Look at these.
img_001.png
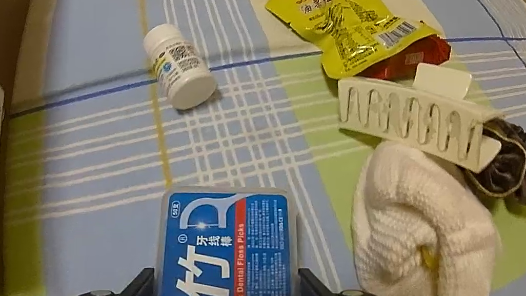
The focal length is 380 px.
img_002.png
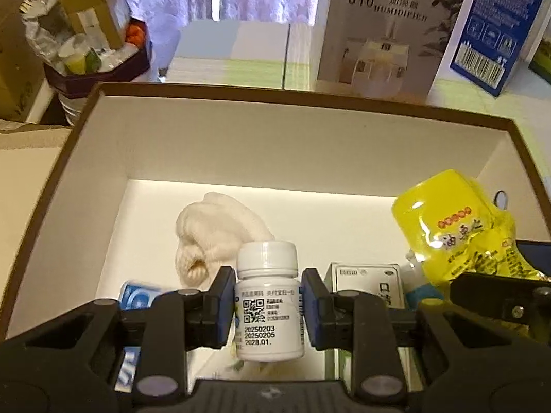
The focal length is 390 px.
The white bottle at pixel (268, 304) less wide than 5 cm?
Yes.
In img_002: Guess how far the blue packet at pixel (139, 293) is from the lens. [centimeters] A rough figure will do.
From where the picture was taken, the blue packet at pixel (139, 293) is about 24 cm away.
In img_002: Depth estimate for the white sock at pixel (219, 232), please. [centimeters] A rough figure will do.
The white sock at pixel (219, 232) lies at roughly 25 cm from the camera.
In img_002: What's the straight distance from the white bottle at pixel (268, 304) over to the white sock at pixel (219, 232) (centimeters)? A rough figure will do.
Straight-line distance, the white bottle at pixel (268, 304) to the white sock at pixel (219, 232): 13 cm.
